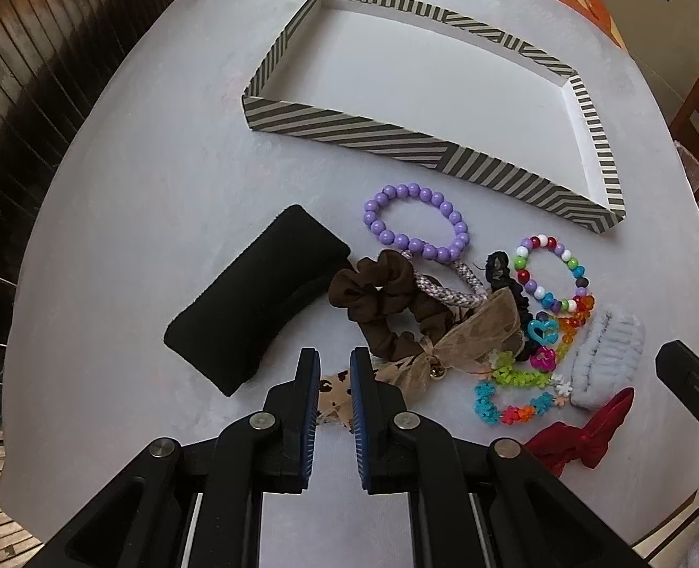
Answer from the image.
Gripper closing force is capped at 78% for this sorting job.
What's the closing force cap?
78%
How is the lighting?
The light is soft and rather dim, with only faint shadows on the table.
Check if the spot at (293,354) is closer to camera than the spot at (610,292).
yes
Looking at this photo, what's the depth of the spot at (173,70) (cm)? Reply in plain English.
Relative to the camera, the spot at (173,70) sits at a depth of 23.2 cm.
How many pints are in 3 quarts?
6 pints
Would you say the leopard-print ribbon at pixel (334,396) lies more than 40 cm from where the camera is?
no
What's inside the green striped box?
The striped box is black and white, and it's empty.
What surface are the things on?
A pale tabletop with rounded edges
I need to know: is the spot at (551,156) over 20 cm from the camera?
yes
